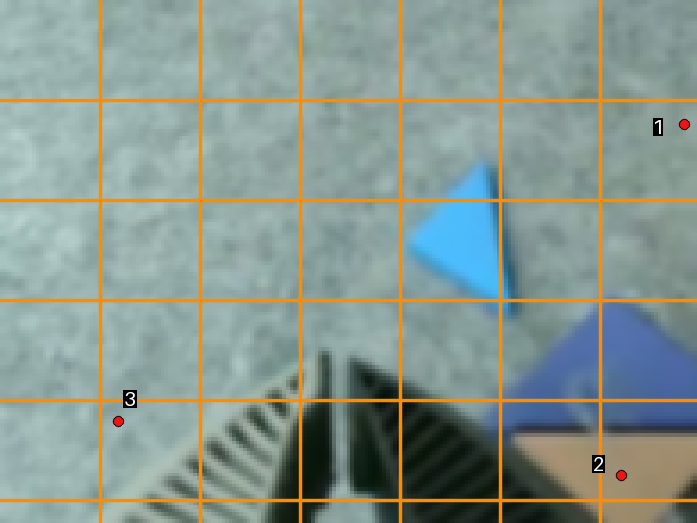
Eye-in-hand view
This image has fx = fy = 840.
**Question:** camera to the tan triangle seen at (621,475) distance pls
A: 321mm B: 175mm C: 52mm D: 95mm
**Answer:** B: 175mm

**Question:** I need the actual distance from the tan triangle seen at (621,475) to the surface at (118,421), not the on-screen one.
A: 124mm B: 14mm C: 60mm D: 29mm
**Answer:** A: 124mm

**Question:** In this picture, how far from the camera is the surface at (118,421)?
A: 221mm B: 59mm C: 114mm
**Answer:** A: 221mm

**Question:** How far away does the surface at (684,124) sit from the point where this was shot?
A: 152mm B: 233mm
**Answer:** B: 233mm

